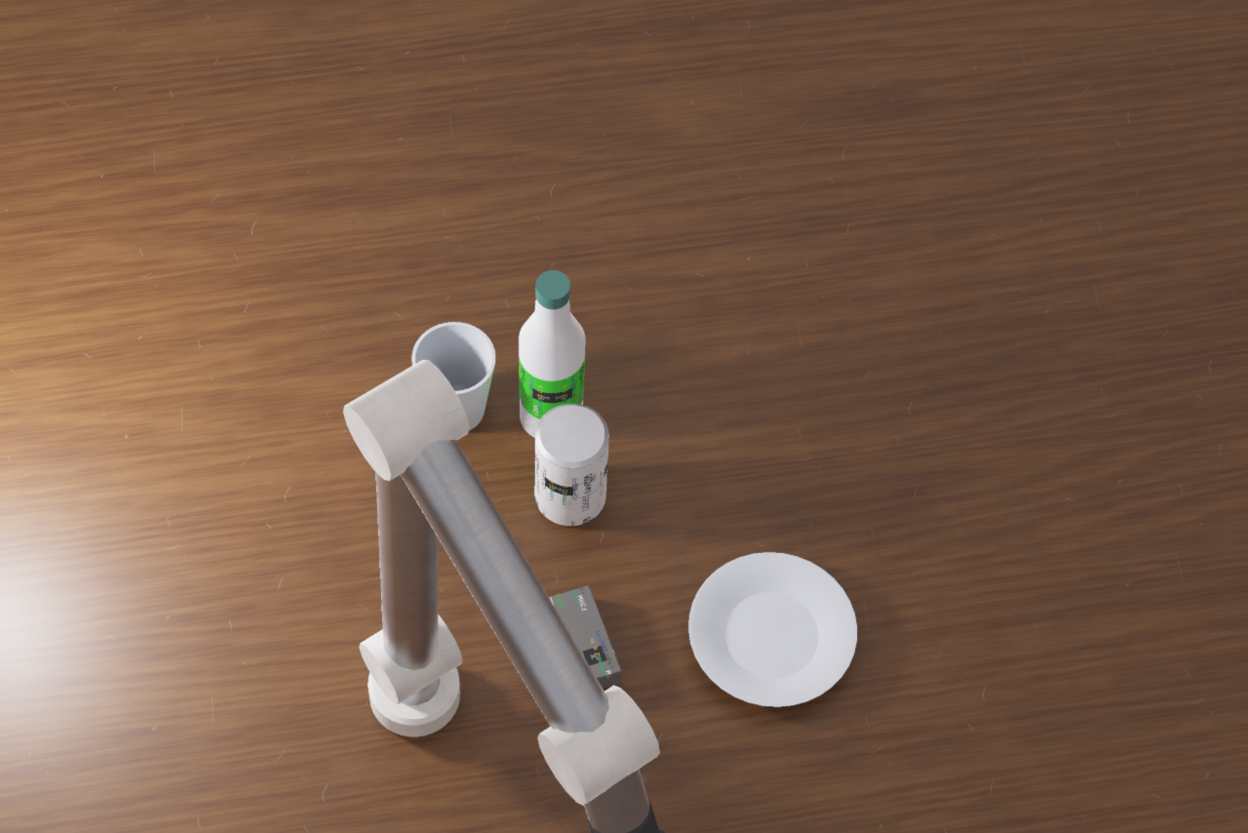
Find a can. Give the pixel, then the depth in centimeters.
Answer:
(571, 464), 232.3 centimeters

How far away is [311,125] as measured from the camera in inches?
103.86

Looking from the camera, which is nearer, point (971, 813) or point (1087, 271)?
point (971, 813)

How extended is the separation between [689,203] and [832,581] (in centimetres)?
44.1

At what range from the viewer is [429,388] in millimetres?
1829

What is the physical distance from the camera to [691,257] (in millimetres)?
2576

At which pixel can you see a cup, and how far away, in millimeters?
(460,363), 2465 millimeters

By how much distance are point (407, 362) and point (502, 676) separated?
0.339m

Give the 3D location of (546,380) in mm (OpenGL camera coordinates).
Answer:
(-70, 32, -2370)

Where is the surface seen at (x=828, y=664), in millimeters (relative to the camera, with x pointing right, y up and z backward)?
(184, -223, -2354)

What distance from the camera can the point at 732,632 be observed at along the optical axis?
2376 mm

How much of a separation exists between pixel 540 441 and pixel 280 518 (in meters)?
0.270

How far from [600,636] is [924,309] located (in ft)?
1.587

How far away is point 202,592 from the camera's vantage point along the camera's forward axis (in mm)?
2383

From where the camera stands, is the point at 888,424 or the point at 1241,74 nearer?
the point at 888,424

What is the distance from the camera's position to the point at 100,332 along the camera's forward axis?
2513mm

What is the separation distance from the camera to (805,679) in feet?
7.706

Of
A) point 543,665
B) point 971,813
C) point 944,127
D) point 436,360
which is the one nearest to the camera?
point 543,665

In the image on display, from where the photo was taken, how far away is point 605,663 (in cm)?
233.1
